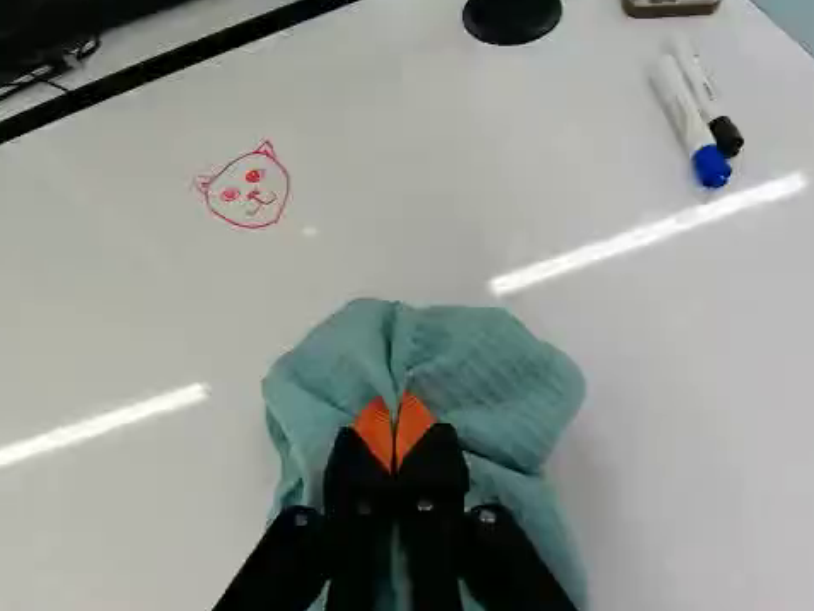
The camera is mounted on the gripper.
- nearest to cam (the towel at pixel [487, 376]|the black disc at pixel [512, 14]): the towel
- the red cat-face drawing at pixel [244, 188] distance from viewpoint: 35.0 centimetres
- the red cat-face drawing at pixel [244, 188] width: 7.0 centimetres
